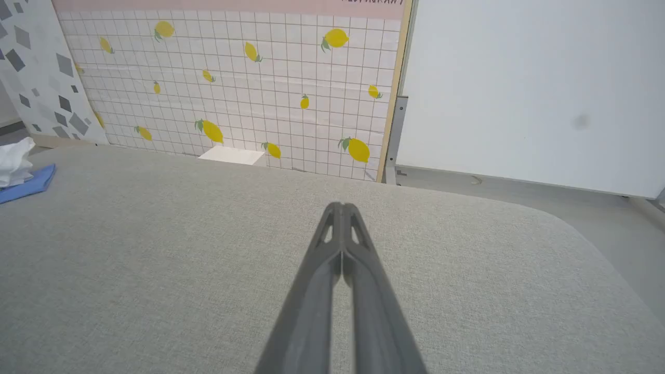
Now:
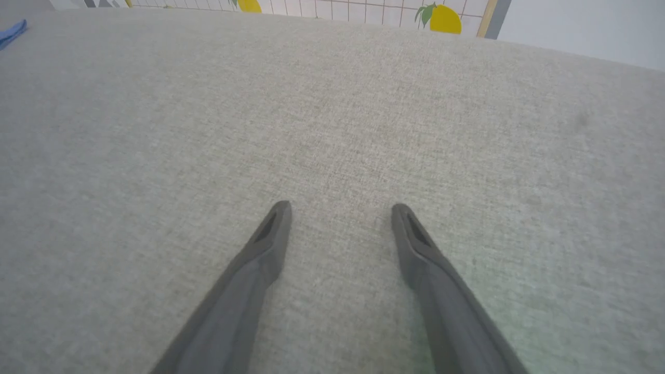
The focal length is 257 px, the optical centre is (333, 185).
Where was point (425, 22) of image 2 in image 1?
[345, 148]
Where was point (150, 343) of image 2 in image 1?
[210, 340]
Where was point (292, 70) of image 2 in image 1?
[258, 213]
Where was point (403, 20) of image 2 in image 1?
[330, 147]
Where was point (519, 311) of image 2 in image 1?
[346, 313]
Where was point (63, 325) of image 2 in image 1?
[168, 341]
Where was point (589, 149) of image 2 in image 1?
[389, 248]
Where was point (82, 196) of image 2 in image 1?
[160, 287]
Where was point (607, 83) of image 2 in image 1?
[411, 211]
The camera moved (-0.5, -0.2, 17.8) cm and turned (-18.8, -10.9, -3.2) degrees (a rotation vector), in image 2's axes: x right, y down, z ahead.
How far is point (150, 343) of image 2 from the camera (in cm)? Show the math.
Same point in image 1: (210, 340)
Lens distortion: too large to triangulate
Depth: about 7.9 cm
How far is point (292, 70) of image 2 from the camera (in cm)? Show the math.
Same point in image 1: (258, 213)
Lens distortion: small
Corrected for the turn = (258, 213) rotated by (18.8, 10.9, 3.2) degrees = (309, 125)
Disparity in y = 125 - 70 = 55 px
Pixels from centre = 125 - 185 = -60 px
Depth = (focal length * move down - pixels from centre * move ahead) / disparity = (257 * (-0.2) - (-60) * 17.8) / 55 = (-51.4 - (-1068)) / 55 = 1016.6 / 55 = 18.5 cm
